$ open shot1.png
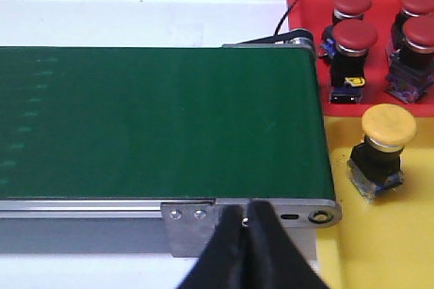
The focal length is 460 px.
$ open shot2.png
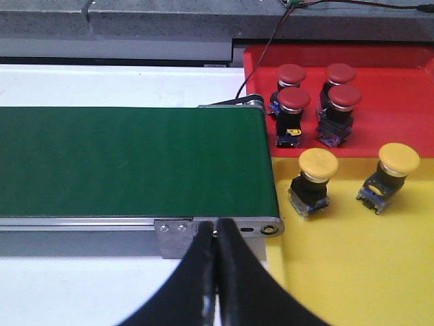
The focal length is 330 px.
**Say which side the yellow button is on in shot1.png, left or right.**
right

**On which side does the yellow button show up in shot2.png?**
right

